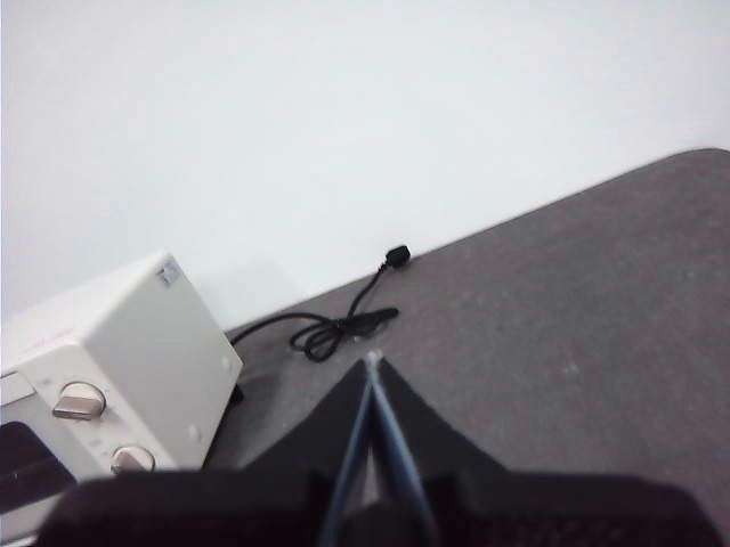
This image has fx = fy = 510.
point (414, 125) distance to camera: 737 mm
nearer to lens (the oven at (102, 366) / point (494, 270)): the oven at (102, 366)
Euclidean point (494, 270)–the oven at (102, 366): 461 mm
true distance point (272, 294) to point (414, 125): 353 mm
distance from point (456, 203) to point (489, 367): 350 mm
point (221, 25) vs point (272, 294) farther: point (272, 294)
